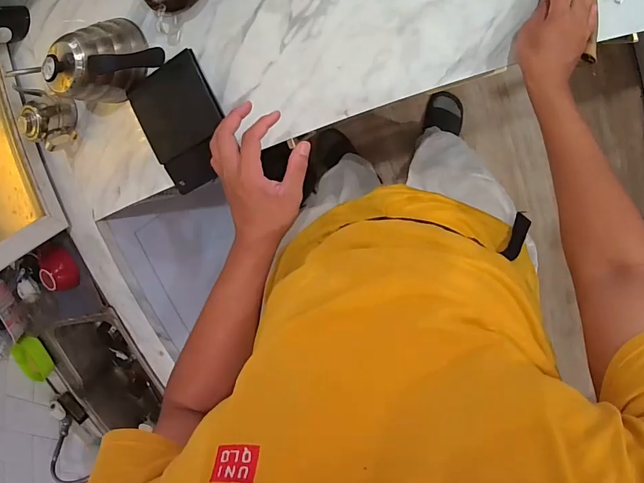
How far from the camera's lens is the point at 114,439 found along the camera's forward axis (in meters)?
0.304

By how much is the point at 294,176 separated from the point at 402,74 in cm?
19.8

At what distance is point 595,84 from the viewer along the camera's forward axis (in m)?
1.103

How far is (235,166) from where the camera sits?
0.435 m

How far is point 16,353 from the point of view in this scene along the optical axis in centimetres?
90.6

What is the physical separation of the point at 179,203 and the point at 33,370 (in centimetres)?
65.5

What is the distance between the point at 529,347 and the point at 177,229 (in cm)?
82.7

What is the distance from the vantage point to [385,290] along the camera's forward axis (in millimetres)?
321

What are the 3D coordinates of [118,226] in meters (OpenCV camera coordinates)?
(-0.395, -0.022, 0.742)

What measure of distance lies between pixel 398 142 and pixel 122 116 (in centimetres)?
101.6

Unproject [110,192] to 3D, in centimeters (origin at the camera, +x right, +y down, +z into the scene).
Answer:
(-37.4, -7.9, 66.9)

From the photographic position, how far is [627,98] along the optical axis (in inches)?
43.06

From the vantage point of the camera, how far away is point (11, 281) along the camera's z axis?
82.1 centimetres

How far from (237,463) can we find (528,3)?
1.849 feet

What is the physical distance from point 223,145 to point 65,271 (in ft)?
1.783

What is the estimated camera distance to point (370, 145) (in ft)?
4.612

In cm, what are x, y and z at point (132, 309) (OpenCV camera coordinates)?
(-38.1, 14.1, 77.3)

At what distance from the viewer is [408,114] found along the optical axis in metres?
1.305
